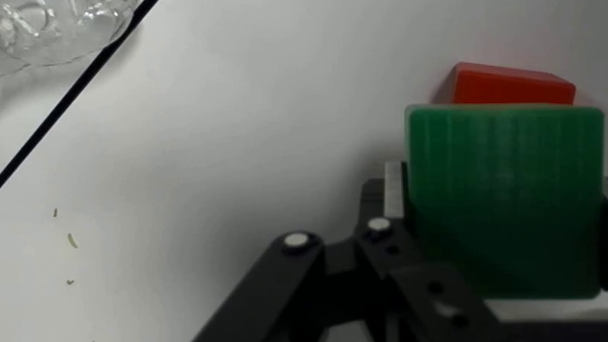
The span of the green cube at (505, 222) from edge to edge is 2.0 in.
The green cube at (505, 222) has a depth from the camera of 5.5 in.
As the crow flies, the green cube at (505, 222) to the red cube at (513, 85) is 3.8 in.
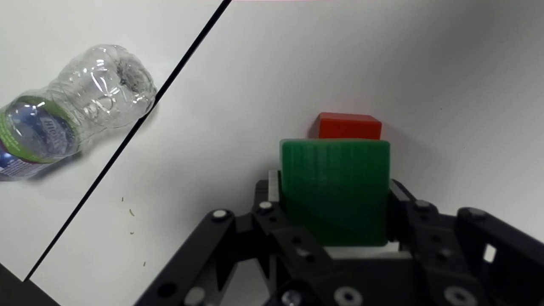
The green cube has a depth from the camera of 5.5 in.
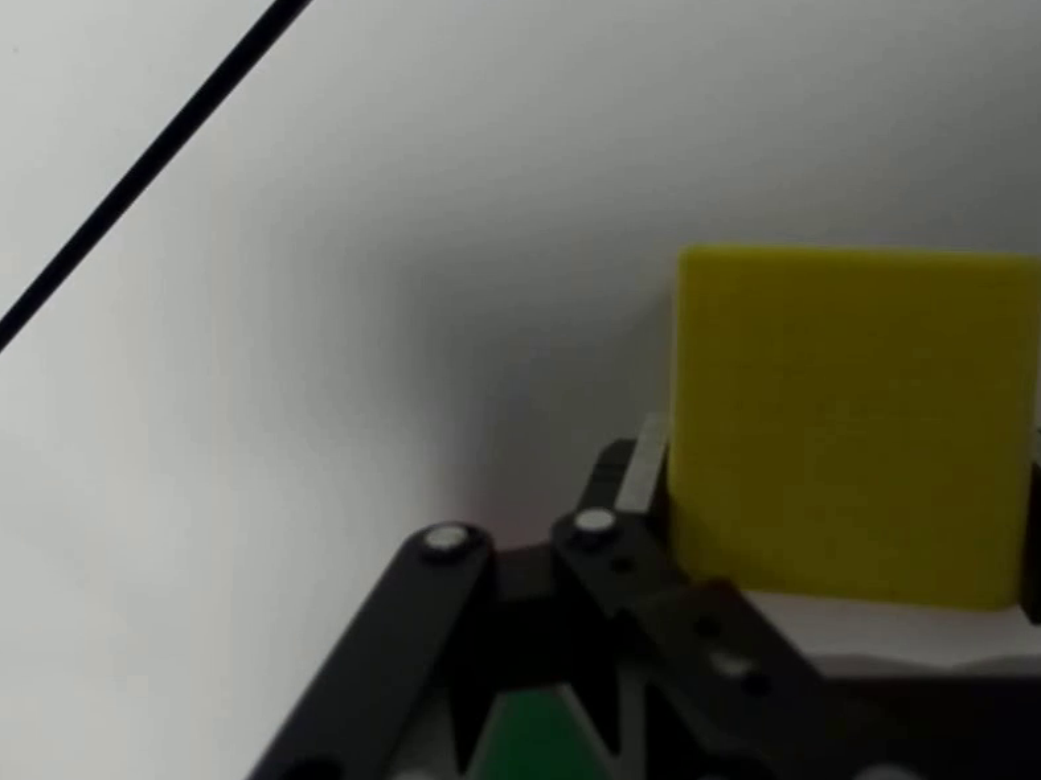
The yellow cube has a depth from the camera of 5.4 in.
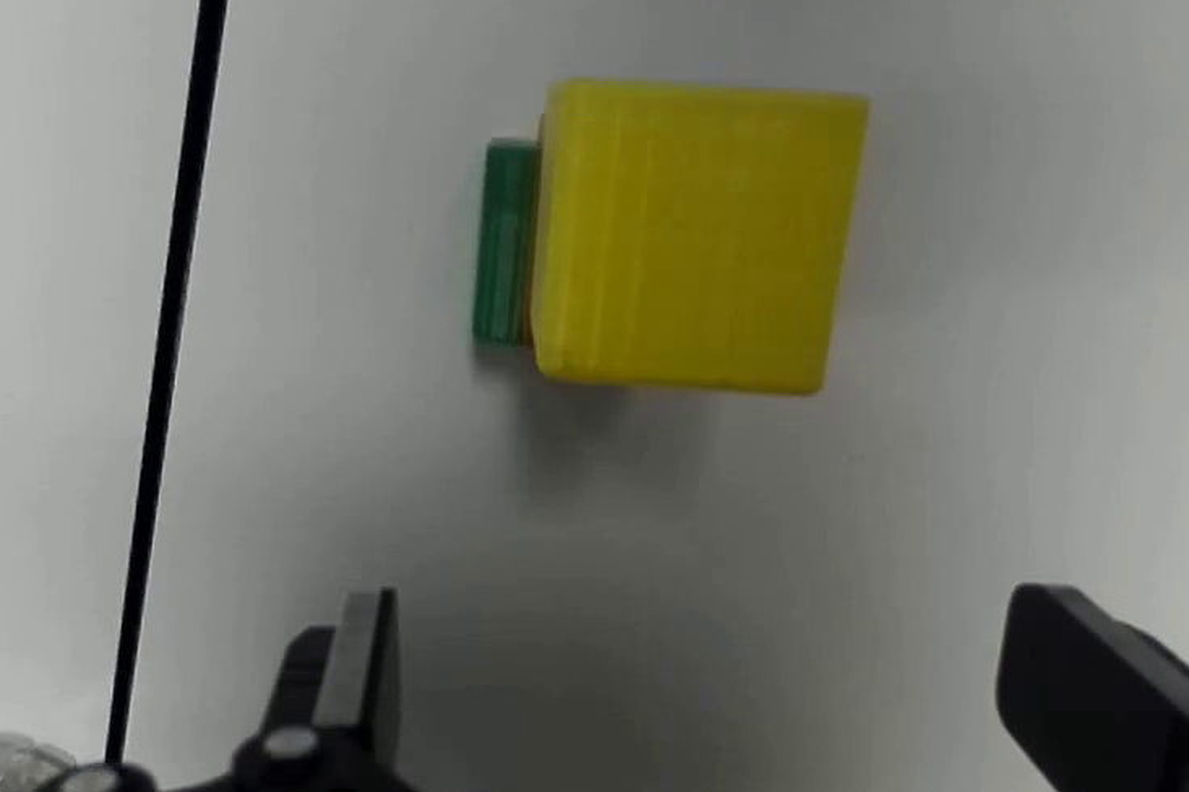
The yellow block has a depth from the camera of 7.1 in.
